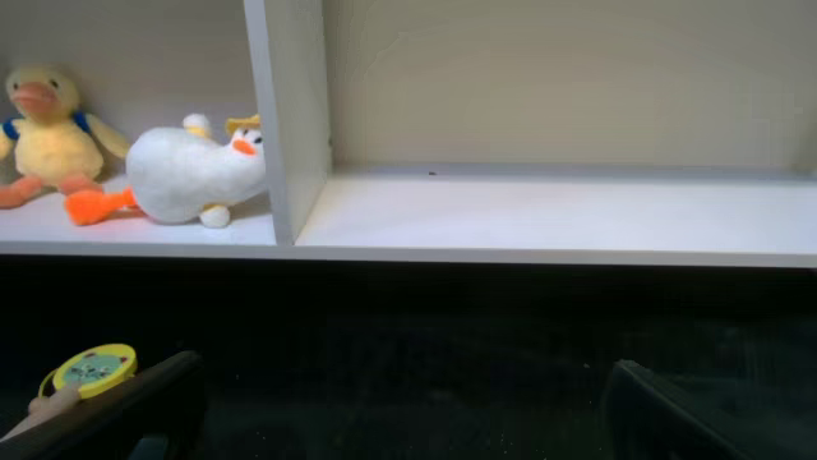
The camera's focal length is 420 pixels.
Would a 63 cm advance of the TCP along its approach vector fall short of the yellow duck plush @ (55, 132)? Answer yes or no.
no
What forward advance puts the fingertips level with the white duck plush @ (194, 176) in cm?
about 20.8 cm
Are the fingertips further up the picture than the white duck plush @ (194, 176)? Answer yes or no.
no
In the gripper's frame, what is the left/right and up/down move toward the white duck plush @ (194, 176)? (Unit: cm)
left by 15.7 cm; down by 3.2 cm
